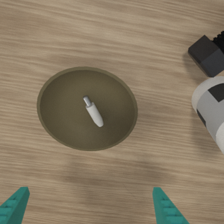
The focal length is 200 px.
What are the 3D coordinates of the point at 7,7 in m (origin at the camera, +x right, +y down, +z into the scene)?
(-0.084, -0.084, 0.159)

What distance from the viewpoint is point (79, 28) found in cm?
16.7

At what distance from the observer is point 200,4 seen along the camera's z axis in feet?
0.52

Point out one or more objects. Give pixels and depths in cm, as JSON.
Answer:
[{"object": "plug", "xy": [93, 111], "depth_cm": 19.7}, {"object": "bowl", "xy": [74, 115], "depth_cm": 21.1}]

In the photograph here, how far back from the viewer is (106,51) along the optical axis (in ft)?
0.58

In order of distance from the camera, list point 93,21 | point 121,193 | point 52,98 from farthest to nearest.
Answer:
1. point 121,193
2. point 52,98
3. point 93,21

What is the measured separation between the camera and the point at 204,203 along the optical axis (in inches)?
11.98

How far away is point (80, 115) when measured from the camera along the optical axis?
0.21m

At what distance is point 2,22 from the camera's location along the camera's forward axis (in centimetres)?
16.5

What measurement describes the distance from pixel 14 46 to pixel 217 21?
176 millimetres

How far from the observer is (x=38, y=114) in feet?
0.63

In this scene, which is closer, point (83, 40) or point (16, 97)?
point (83, 40)

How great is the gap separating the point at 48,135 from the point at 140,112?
0.11 meters

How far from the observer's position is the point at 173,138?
0.23m

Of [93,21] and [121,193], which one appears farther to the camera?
[121,193]

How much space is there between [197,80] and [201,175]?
14.6cm

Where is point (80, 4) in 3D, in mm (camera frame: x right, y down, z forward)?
(-25, -86, 158)

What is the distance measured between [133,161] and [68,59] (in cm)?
15.0
